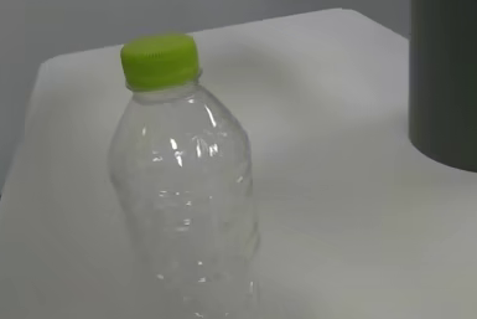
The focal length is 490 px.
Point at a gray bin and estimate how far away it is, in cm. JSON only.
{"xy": [475, 46], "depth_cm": 39.2}
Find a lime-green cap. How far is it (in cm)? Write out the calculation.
Location: (156, 61)
Opposite edges: (122, 68), (197, 53)
Size in the image = sqrt((197 - 122)^2 + (68 - 53)^2) = 76 px
Physical size: about 3.0 cm
Depth = focal length * physical size / size in the image = 490 * 3.0 / 76 = 19.3 cm
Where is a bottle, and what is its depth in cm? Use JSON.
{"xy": [183, 181], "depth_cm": 20.6}
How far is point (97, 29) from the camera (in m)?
1.645
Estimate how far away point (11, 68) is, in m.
1.639
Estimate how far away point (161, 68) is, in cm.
18.8
